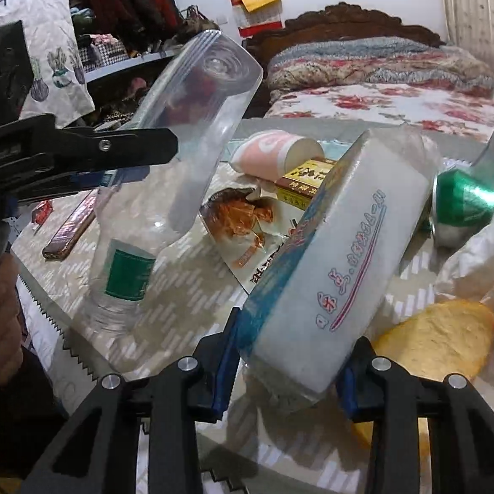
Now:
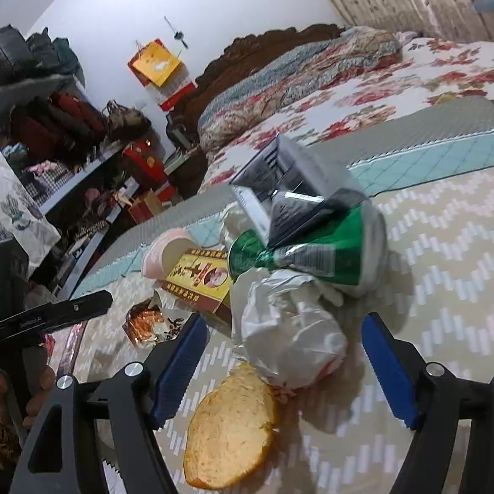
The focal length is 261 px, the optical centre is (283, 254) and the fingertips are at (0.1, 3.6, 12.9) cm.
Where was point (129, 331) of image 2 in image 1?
[209, 217]
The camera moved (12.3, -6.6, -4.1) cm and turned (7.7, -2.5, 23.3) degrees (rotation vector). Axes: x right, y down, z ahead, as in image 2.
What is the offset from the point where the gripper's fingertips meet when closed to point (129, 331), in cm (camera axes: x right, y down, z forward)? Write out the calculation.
Same point in image 1: (209, 217)
Lens distortion: too large to triangulate
Estimated depth ~ 24.7 cm
Right of the camera ~ -17.4 cm
Down from the camera ~ 8.7 cm
Offset = (right, down, depth) - fingertips = (-17.4, 8.7, 24.7) - (0.1, 3.6, 12.9) = (-17.5, 5.1, 11.8) cm
Between the fingers? no
